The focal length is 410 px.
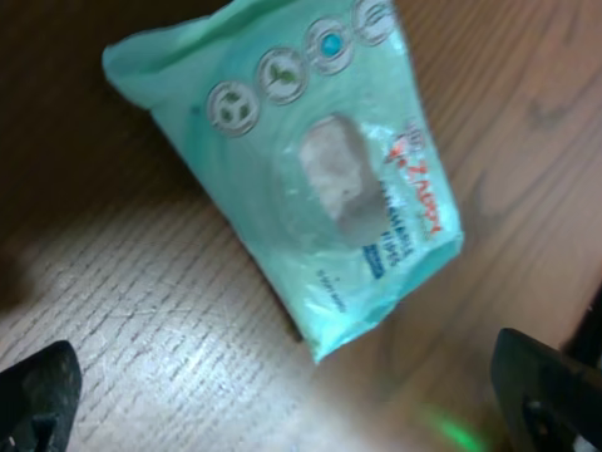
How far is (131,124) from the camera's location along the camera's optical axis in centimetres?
11.7

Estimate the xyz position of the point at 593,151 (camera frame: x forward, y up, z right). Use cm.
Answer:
(29.6, 5.2, 20.5)

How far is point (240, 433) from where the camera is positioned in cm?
16.0

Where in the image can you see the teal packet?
(305, 176)

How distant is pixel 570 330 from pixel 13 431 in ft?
1.197

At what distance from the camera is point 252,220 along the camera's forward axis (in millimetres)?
123

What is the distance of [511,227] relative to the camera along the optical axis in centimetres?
25.0

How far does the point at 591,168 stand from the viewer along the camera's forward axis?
0.976 feet

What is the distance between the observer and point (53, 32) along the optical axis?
0.102 meters

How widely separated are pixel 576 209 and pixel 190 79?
0.958ft

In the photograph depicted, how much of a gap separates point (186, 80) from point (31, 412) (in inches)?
3.34

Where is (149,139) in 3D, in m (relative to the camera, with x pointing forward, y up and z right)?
(0.121, 0.026, -0.046)

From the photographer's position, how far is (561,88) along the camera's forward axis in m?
0.256

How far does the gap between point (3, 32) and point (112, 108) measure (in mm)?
30

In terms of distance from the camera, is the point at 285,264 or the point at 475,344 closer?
the point at 285,264

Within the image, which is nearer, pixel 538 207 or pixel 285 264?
pixel 285 264

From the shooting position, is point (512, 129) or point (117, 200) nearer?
point (117, 200)

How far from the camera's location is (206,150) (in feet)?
0.369
